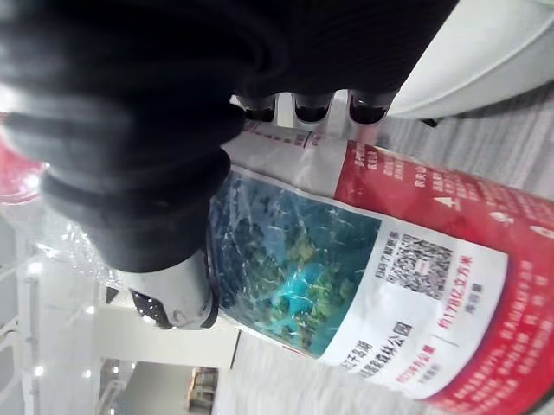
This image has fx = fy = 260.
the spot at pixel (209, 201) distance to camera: 6.4 cm
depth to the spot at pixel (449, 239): 6.5 cm
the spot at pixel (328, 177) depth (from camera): 7.1 cm
